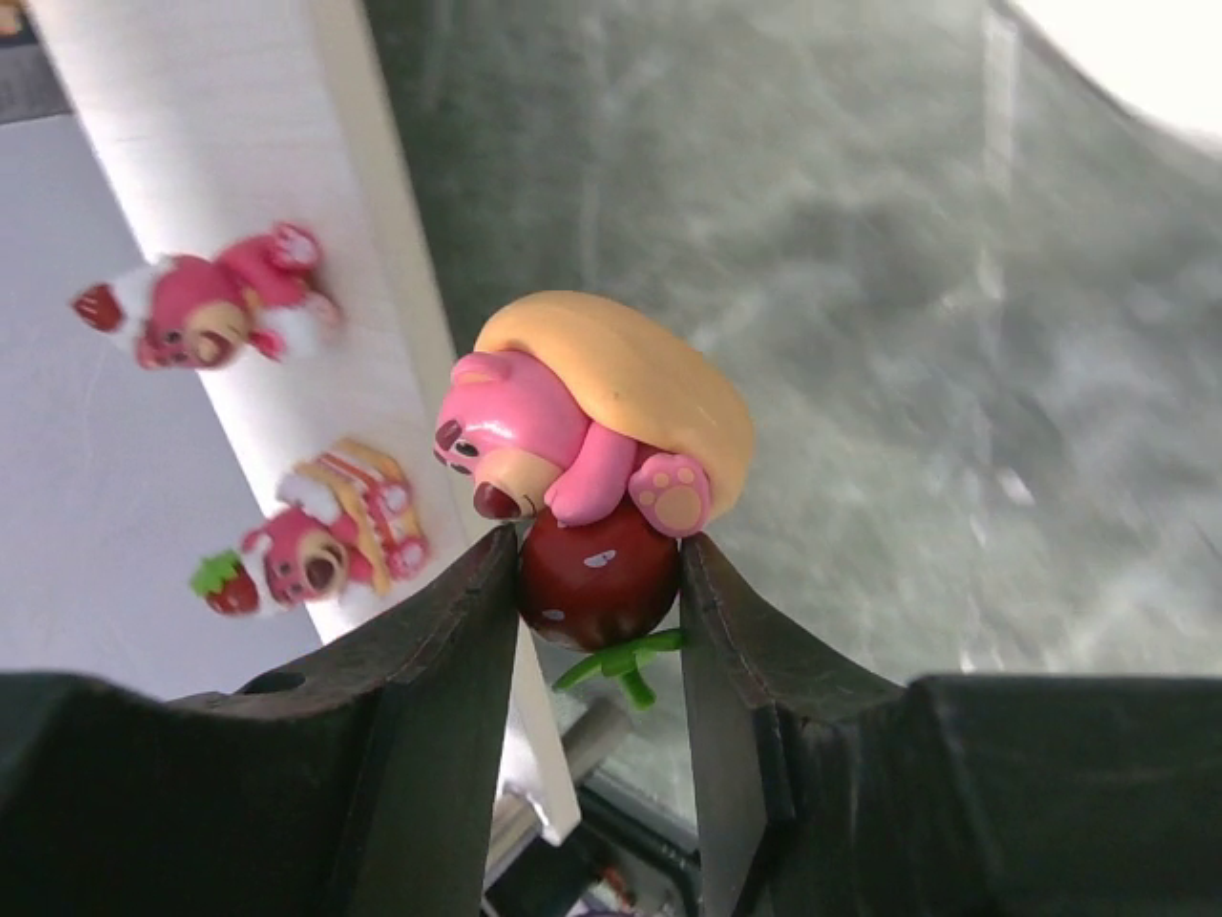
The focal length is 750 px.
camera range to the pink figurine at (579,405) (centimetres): 14
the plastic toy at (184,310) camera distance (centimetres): 21
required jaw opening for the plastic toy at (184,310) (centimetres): 3
